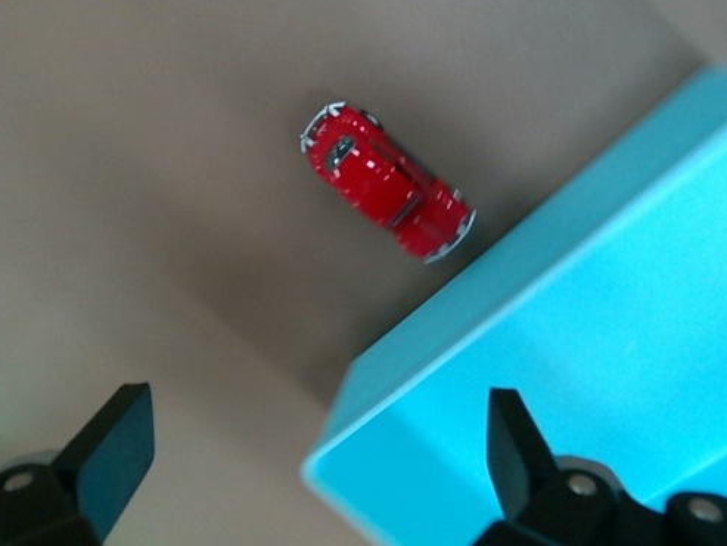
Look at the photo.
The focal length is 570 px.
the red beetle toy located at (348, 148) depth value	31.5 centimetres.
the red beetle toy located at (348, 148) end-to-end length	11.1 centimetres.
